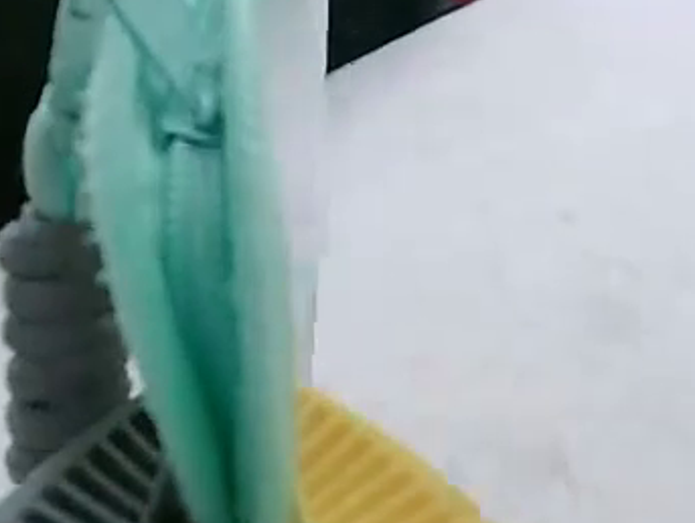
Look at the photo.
So which is further, the pouch @ [215, 205] or the spot at pixel [363, 132]? Reply in plain English.
the spot at pixel [363, 132]
Depth comparison between the spot at pixel [544, 424] and the spot at pixel [523, 226]: which is farther? Reply in plain English.
the spot at pixel [523, 226]
What depth does the camera see the spot at pixel [574, 491] at? (Unit: inches) Reply in plain English.
It's 11 inches away.
Estimate how far the pouch @ [215, 205] lies from the spot at pixel [523, 226] in the physical scene. (Unit: inches) Reply in plain English.
Best guess: 12 inches.
